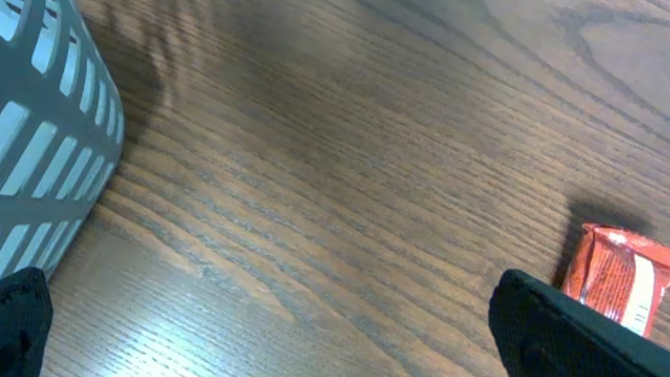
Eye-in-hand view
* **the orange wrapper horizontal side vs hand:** right
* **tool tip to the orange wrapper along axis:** 118 millimetres
